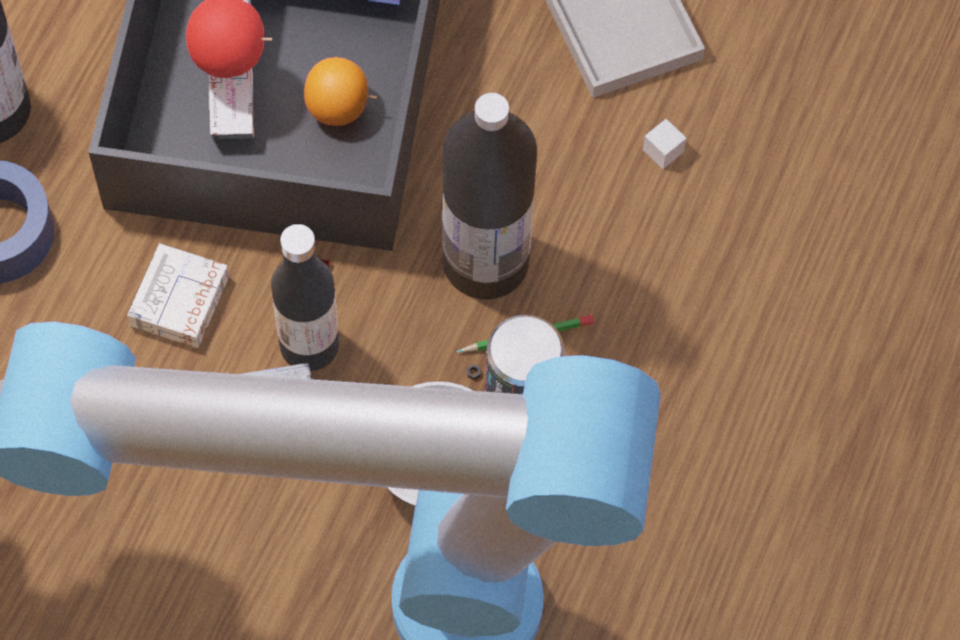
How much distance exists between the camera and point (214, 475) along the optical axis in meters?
2.426

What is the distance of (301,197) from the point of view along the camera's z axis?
96.66 inches

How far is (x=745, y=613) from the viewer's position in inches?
93.50

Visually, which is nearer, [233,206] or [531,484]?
[531,484]

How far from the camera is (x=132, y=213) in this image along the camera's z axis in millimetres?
2545

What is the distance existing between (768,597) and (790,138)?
19.83 inches

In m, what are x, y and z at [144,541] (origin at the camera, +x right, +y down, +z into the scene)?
(-0.323, 0.213, 2.396)

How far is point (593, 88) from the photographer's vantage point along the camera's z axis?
8.510 feet

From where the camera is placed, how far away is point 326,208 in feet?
8.098

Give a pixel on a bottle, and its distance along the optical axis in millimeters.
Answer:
[304,302], 2340 millimeters

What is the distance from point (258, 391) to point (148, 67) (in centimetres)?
65.8

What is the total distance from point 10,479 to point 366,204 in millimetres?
474

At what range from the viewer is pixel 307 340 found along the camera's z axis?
2407mm

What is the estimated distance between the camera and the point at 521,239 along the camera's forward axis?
7.943ft

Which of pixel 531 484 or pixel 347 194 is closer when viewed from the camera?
pixel 531 484

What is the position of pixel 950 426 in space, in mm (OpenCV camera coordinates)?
(465, 105, 2460)

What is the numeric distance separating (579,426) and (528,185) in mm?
450
